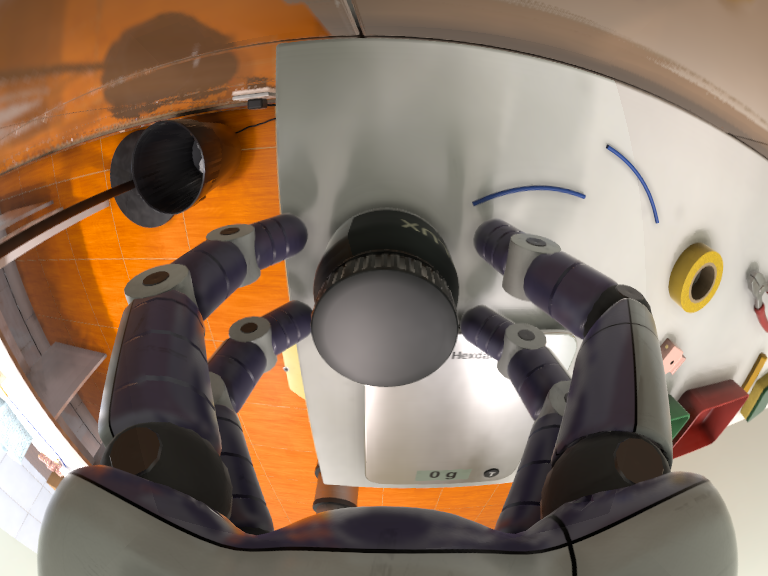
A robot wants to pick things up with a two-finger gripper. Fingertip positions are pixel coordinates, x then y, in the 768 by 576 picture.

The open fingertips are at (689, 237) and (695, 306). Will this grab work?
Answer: Yes

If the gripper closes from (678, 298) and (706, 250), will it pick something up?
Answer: No

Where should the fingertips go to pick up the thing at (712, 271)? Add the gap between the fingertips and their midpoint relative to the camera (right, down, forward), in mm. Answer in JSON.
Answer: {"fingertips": [[670, 312], [713, 236]], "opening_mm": 84, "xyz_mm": [280, -12, 210]}

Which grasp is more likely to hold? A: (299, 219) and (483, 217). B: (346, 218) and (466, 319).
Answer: B

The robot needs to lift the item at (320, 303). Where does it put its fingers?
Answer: [[304, 290], [470, 297]]

